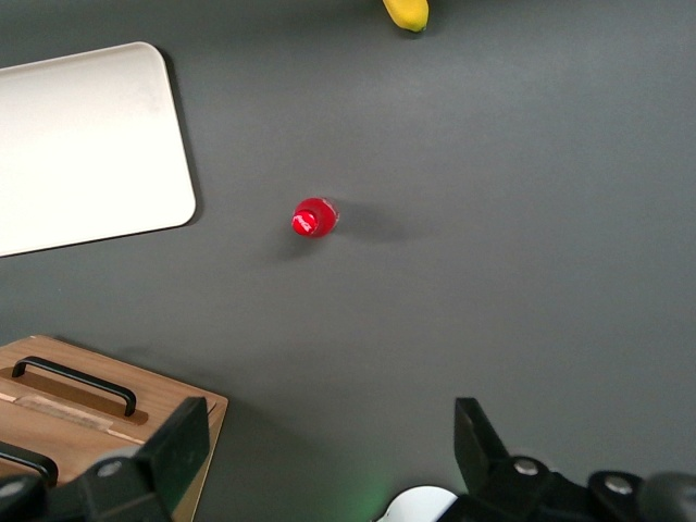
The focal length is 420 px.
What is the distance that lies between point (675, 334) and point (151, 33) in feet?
3.013

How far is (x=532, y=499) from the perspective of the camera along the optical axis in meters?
0.084

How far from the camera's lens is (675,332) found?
65.0 centimetres

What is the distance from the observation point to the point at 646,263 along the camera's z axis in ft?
2.079

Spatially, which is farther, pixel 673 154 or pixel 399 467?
pixel 399 467

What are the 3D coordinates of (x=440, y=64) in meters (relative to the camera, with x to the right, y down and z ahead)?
(0.127, -0.283, 0.599)

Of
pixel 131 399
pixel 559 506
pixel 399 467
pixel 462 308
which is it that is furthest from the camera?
pixel 399 467

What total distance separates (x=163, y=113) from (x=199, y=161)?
8.7cm

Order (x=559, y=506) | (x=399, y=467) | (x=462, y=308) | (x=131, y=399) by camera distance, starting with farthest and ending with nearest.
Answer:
1. (x=399, y=467)
2. (x=462, y=308)
3. (x=131, y=399)
4. (x=559, y=506)

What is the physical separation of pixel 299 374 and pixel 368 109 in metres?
0.429

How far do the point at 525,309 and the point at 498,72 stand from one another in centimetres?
35.7

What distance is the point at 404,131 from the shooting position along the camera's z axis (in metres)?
0.616

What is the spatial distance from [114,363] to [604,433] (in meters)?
0.814

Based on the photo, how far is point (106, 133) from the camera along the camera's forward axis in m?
0.630

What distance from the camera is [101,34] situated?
1.994ft

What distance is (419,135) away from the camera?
617mm

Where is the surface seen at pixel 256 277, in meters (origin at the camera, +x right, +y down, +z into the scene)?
(-0.152, 0.026, 0.661)

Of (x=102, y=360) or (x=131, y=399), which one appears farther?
(x=102, y=360)

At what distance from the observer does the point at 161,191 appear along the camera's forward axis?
642mm

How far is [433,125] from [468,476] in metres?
0.565

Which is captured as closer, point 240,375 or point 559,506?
point 559,506

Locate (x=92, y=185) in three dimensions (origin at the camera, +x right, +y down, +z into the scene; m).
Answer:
(-0.403, -0.118, 0.644)

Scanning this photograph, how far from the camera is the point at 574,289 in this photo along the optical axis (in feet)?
2.120
